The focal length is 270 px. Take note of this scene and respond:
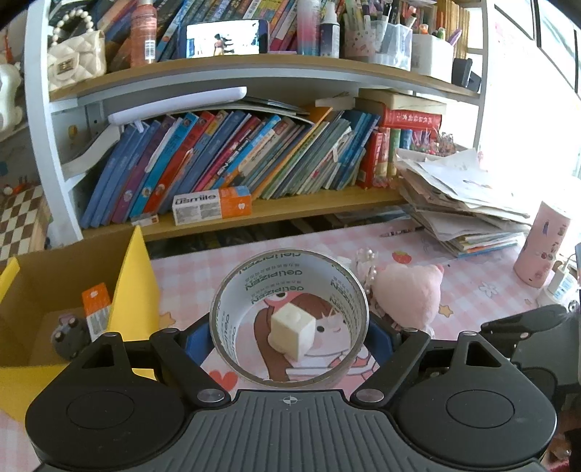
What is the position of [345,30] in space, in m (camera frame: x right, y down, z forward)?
(0.104, -0.426, 0.389)

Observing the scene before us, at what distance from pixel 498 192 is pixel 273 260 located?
0.613 metres

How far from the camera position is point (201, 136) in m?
0.451

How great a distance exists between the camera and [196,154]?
0.462m

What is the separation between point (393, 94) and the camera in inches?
19.89

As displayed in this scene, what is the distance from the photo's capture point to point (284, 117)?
0.498 m

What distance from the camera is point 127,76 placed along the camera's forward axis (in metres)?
0.288

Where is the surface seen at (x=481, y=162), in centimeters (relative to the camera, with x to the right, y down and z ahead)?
(51.8, -24.0, 57.7)

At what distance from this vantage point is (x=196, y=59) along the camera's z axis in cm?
31.2

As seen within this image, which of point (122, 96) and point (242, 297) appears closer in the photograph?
point (242, 297)

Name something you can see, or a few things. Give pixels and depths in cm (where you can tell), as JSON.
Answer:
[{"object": "pink tumbler", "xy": [543, 251]}, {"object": "orange-and-white carton", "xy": [96, 309], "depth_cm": 26.6}, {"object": "cube", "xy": [292, 336], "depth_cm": 26.8}, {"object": "box", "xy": [134, 291], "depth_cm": 25.5}]

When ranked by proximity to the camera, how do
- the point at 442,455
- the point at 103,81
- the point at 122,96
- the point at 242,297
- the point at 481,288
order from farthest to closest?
the point at 122,96 → the point at 481,288 → the point at 103,81 → the point at 242,297 → the point at 442,455

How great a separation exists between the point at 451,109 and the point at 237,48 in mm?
589

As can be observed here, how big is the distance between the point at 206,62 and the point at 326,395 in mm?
435

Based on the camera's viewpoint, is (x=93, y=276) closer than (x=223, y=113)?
Yes

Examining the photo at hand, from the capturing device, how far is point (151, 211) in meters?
0.476

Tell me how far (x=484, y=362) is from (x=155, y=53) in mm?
541

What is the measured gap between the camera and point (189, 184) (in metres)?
0.486
